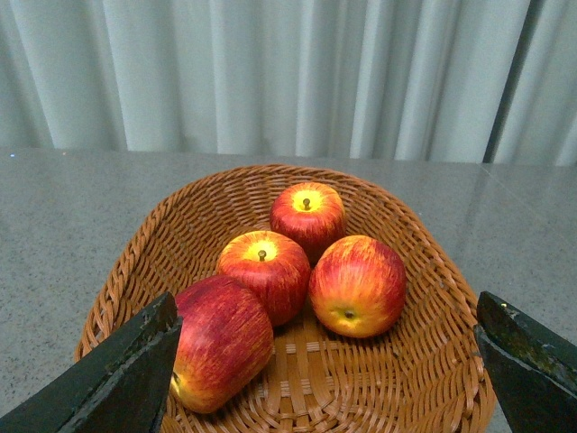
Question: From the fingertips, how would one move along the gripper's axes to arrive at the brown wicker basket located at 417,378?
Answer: Right: 7.2cm, down: 12.8cm, forward: 6.8cm

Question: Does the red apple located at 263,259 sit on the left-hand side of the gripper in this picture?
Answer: Yes

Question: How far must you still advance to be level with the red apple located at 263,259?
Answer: 12.8cm

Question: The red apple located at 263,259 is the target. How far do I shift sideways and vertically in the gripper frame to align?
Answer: Left: 2.6cm, down: 7.9cm

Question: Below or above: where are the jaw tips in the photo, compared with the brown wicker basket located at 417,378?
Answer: Above

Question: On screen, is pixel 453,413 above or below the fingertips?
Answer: Below

